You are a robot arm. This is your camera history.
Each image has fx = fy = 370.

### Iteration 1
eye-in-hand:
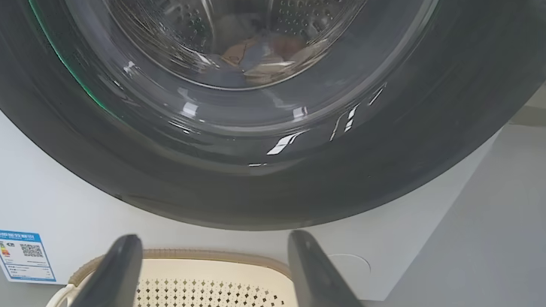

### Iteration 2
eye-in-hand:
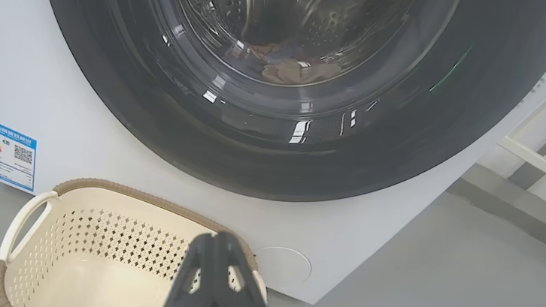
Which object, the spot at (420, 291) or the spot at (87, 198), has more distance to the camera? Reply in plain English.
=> Of the spot at (420, 291) and the spot at (87, 198), the more distant from the viewpoint is the spot at (420, 291).
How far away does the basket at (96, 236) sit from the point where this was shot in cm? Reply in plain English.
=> The distance between the lens and the basket at (96, 236) is 50.5 centimeters.
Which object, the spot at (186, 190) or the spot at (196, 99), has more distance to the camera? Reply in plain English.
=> Between the spot at (186, 190) and the spot at (196, 99), the greater distance from the camera belongs to the spot at (186, 190).
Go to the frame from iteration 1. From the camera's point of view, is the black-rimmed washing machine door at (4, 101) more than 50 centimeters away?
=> No.
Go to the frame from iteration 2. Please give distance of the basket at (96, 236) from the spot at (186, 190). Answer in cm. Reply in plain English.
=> The distance separating the basket at (96, 236) and the spot at (186, 190) is roughly 15.4 centimeters.
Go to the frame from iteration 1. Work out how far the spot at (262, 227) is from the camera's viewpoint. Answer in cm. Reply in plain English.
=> The spot at (262, 227) appears at a camera distance of 38.6 centimeters.
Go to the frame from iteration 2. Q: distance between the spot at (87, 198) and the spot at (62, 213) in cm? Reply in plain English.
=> The Euclidean distance from the spot at (87, 198) to the spot at (62, 213) measures 3.8 centimeters.
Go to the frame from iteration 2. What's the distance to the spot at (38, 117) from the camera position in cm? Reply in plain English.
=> The distance between the lens and the spot at (38, 117) is 44.9 centimeters.
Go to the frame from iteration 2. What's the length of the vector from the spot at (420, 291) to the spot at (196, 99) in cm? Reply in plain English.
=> The straight-line distance between the spot at (420, 291) and the spot at (196, 99) is 73.6 centimeters.
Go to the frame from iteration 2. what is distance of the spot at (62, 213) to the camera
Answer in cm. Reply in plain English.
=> The range from the camera to the spot at (62, 213) is 44.4 centimeters.
